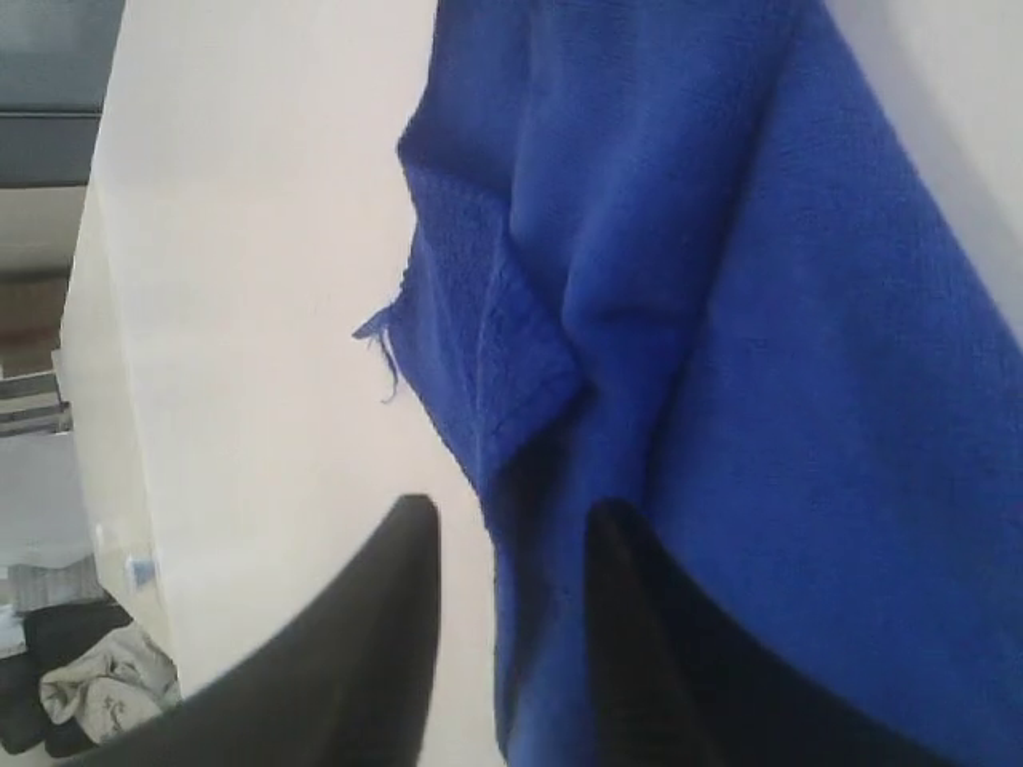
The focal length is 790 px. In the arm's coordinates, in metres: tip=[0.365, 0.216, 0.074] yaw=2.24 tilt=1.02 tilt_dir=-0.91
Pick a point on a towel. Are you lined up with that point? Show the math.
Towel: at (718, 320)
Going straight down, the gripper lands at: (747, 476)
Error right in the picture ≈ -0.011 m
Error up in the picture ≈ 0.028 m
Picture right, in the arm's axes = (cos(yaw), sin(yaw)) = (cos(2.24), sin(2.24)) = (-0.620, 0.784)
Picture up, in the arm's axes = (-sin(yaw), cos(yaw)) = (-0.784, -0.620)
Move = error right * picture right + error up * picture up = -0.011 * (-0.620, 0.784) + 0.028 * (-0.784, -0.620) = (-0.015, -0.026) m
Target = tip + move = (0.365, 0.216) + (-0.015, -0.026) = (0.350, 0.190) m
Length of the move = sqrt((-0.015)^2 + (-0.026)^2) = 0.030 m
Lined up (within 0.02 m)? 0.030 >= 0.02, so no
